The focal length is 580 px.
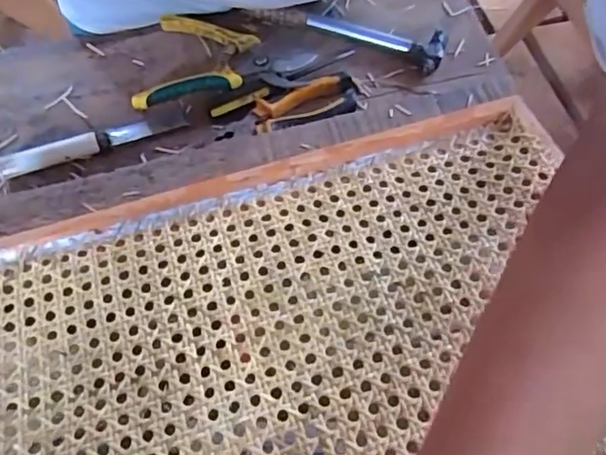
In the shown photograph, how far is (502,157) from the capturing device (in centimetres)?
43.8

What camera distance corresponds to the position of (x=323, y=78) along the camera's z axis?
596 mm

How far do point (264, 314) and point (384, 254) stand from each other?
0.093 m

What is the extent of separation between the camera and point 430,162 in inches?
17.58

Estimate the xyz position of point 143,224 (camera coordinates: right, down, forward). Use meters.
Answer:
(-0.117, -0.002, 0.426)

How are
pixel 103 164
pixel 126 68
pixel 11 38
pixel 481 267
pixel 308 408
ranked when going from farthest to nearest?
pixel 11 38, pixel 126 68, pixel 103 164, pixel 481 267, pixel 308 408

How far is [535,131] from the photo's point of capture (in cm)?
44.3

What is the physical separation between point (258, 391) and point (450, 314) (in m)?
0.131

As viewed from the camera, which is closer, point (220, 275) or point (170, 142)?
point (220, 275)

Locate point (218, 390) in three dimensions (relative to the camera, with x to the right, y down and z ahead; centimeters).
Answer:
(-5.2, 10.1, 35.8)

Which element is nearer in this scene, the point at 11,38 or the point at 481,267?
the point at 481,267

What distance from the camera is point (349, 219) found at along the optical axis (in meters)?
0.422

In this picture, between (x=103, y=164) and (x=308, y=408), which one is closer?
(x=308, y=408)

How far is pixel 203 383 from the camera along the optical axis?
0.360 meters

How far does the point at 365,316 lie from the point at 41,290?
22.4 centimetres

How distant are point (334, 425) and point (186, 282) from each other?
0.139m

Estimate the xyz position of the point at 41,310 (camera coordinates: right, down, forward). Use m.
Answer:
(-0.177, 0.057, 0.392)

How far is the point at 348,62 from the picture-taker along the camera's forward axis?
0.625 m

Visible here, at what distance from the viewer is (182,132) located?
1.943 feet

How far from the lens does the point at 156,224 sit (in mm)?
426

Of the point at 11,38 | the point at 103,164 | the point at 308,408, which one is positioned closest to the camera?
the point at 308,408

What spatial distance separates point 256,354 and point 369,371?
0.236ft

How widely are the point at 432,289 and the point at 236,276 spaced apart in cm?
13.3
